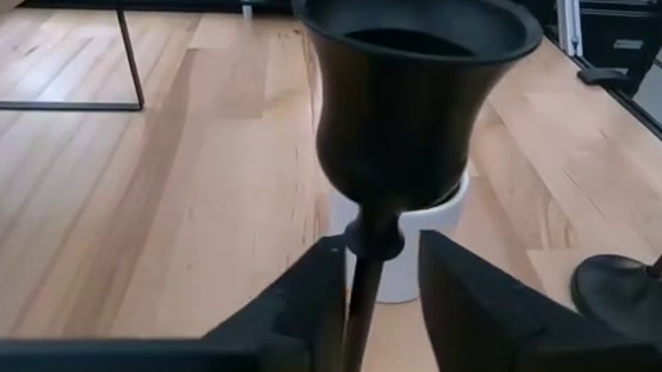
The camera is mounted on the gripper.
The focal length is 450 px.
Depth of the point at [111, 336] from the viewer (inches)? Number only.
10

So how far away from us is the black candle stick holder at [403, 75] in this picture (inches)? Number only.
2

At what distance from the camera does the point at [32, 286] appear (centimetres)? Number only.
26

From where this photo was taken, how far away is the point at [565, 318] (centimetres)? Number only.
6

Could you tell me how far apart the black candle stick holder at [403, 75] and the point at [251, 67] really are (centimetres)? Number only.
46

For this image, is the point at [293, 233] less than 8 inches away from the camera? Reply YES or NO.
NO.

